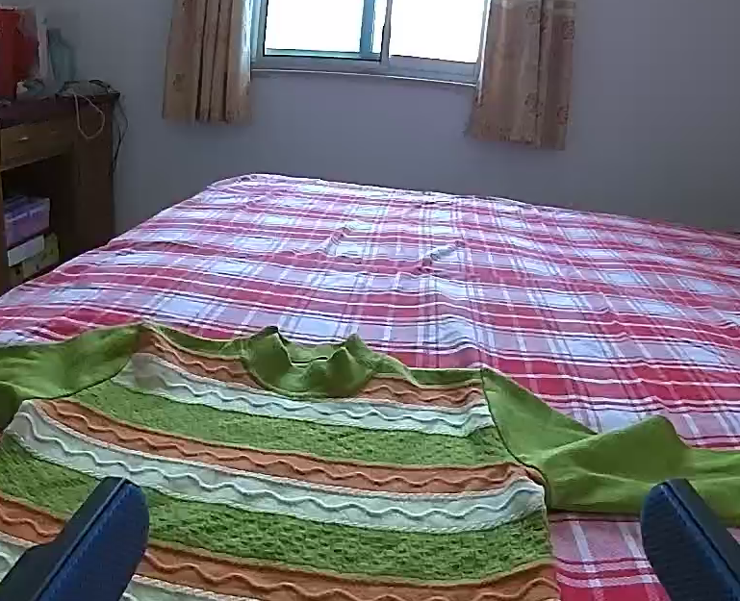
So how far is the point at (187, 195) from the point at (40, 138) in cm? A rough figure will do. Answer in JSON.
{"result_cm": 74}

Distance from camera to the point at (487, 362): does it exceed 90 centimeters? Answer in JSON.
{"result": false}

What's the camera's distance to the point at (41, 195) in cm? A rough figure will do. Answer in JSON.
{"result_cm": 209}

The point at (187, 195) vs the point at (576, 496), which is nearer the lens? Answer in JSON.
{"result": "point at (576, 496)"}

What's farther from the viewpoint: the point at (40, 138) or the point at (152, 136)? Answer in JSON.
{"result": "point at (152, 136)"}

